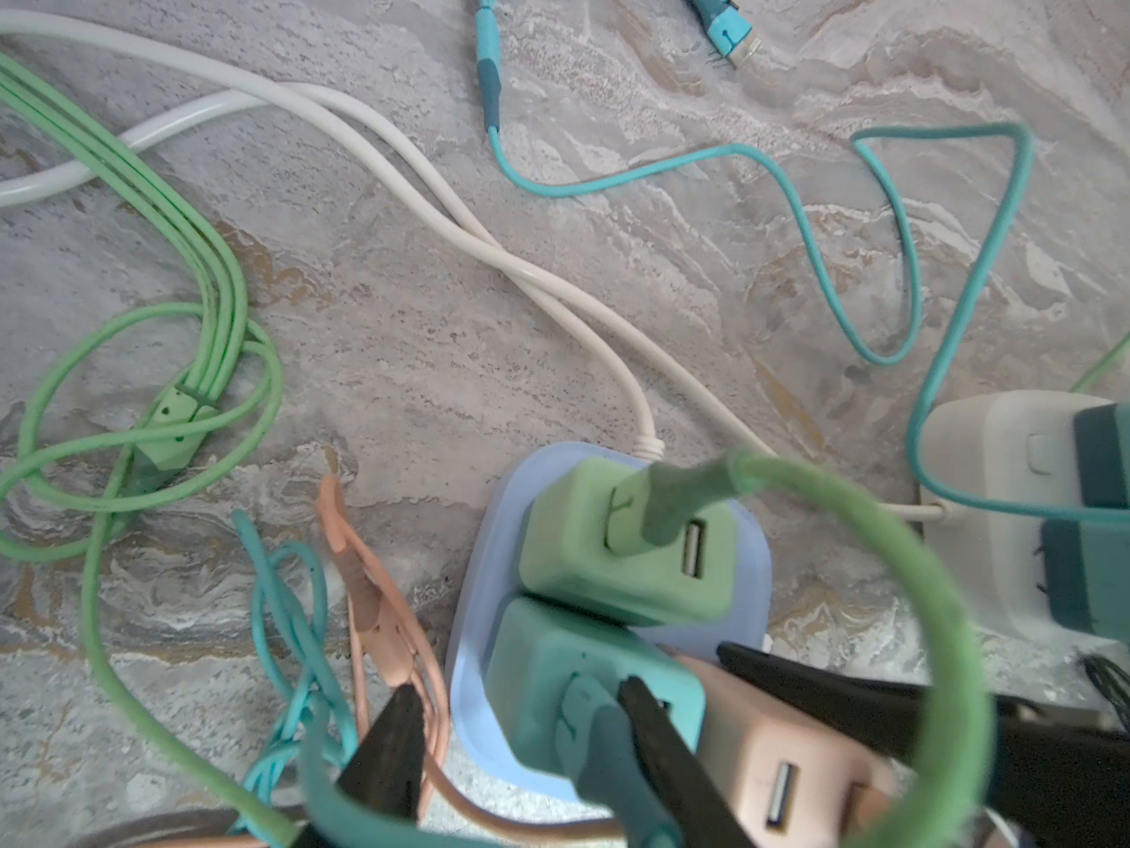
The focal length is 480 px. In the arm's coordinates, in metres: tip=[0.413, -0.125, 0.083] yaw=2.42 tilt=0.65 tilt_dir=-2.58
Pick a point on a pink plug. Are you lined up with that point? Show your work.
Pink plug: pixel (792, 777)
Where the gripper would land if lowered straight down: (493, 672)
Error right in the image ≈ 0.056 m
Error up in the image ≈ -0.014 m
Image right, in the arm's axes = (cos(yaw), sin(yaw)) = (cos(2.42), sin(2.42)) = (-0.751, 0.661)
Image up, in the arm's axes = (-sin(yaw), cos(yaw)) = (-0.661, -0.751)
Move = error right · image right + error up · image up = 0.056 · (-0.751, 0.661) + (-0.014) · (-0.661, -0.751) = (-0.033, 0.048) m
Target = tip + move = (0.413, -0.125) + (-0.033, 0.048) = (0.380, -0.077) m
Distance to move = √((-0.033)² + 0.048²) = 0.058 m
Lined up (within 0.02 m)? 0.058 ≥ 0.02, so no
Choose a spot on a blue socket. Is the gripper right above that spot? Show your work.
Blue socket: pixel (475, 589)
Where the gripper would land if lowered straight down: (493, 672)
Error right in the image ≈ -0.002 m
Error up in the image ≈ 0.016 m
Image right, in the arm's axes = (cos(yaw), sin(yaw)) = (cos(2.42), sin(2.42)) = (-0.751, 0.661)
Image up, in the arm's axes = (-sin(yaw), cos(yaw)) = (-0.661, -0.751)
Move = error right · image right + error up · image up = -0.002 · (-0.751, 0.661) + 0.016 · (-0.661, -0.751) = (-0.009, -0.013) m
Target = tip + move = (0.413, -0.125) + (-0.009, -0.013) = (0.404, -0.138) m
Distance to move = √((-0.009)² + (-0.013)²) = 0.016 m
Lined up (within 0.02 m)? 0.016 < 0.02, so yes
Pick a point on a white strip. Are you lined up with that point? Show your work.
White strip: pixel (1000, 458)
Where the gripper would land if lowered straight down: (493, 672)
Error right in the image ≈ 0.212 m
Error up in the image ≈ 0.056 m
Image right, in the arm's axes = (cos(yaw), sin(yaw)) = (cos(2.42), sin(2.42)) = (-0.751, 0.661)
Image up, in the arm's axes = (-sin(yaw), cos(yaw)) = (-0.661, -0.751)
Move = error right · image right + error up · image up = 0.212 · (-0.751, 0.661) + 0.056 · (-0.661, -0.751) = (-0.196, 0.098) m
Target = tip + move = (0.413, -0.125) + (-0.196, 0.098) = (0.217, -0.027) m
Distance to move = √((-0.196)² + 0.098²) = 0.219 m
Lined up (within 0.02 m)? 0.219 ≥ 0.02, so no
